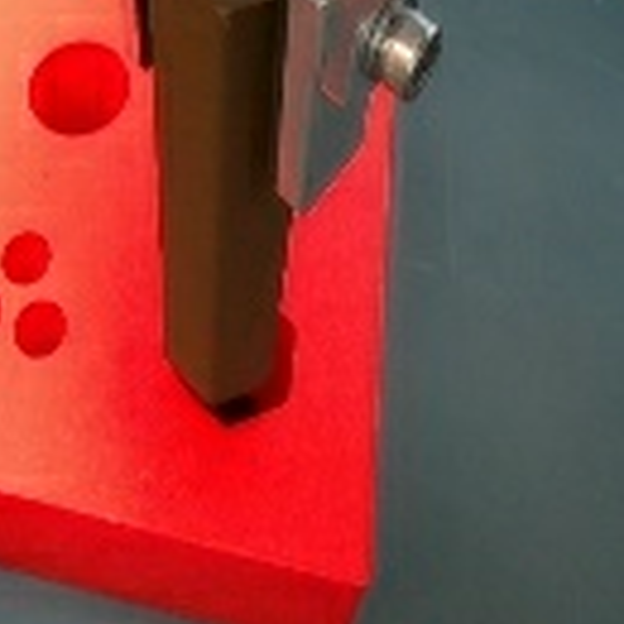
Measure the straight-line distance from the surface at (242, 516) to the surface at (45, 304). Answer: 7.5 cm
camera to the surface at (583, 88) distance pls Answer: 35.4 cm
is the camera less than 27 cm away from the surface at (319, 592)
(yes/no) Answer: yes
